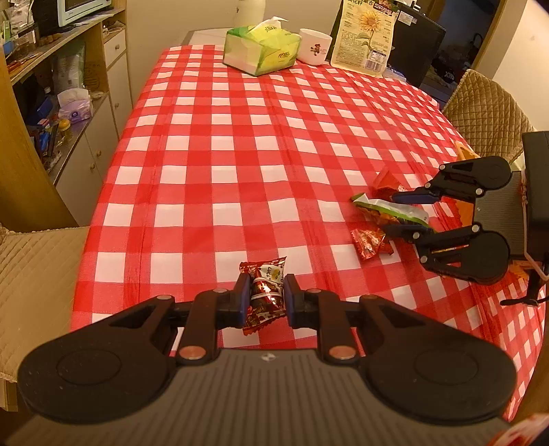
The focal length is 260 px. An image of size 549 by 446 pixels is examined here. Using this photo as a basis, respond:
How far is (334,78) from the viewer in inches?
20.78

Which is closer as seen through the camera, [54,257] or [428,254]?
[428,254]

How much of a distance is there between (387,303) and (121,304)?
190mm

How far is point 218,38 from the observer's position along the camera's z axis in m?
0.59

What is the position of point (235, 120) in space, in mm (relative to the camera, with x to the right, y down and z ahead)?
(-46, -136, 343)

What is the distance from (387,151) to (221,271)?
12.87 inches

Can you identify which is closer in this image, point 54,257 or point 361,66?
point 54,257

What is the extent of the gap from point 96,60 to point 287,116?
0.95 meters

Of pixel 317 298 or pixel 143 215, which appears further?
pixel 143 215

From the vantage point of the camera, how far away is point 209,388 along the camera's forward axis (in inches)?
1.85

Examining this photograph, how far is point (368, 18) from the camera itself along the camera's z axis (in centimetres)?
51.4

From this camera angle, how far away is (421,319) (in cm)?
7.0

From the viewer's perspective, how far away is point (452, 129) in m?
0.56

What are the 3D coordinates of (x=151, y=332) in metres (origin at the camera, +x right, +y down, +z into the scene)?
(-0.035, 0.035, 0.067)

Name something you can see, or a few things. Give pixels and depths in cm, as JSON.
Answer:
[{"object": "candy", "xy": [263, 295], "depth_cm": 13.3}, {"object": "finely ribbed checked cloth", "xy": [240, 154], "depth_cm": 30.2}]

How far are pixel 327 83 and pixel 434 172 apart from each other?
0.29 metres

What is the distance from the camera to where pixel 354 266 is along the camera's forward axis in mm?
238

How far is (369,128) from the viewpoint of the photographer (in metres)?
0.41
